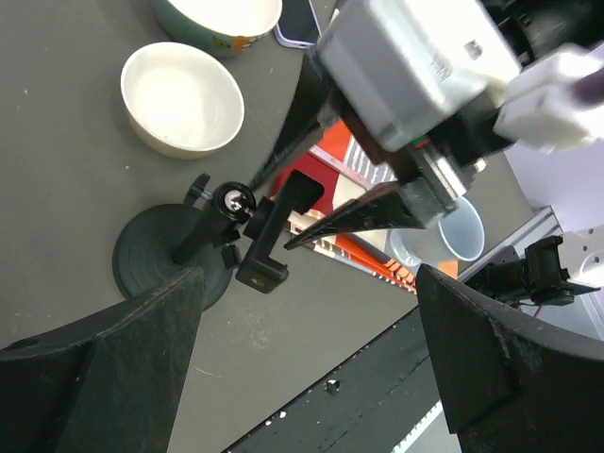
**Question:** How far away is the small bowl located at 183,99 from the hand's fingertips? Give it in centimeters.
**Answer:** roughly 31.8 cm

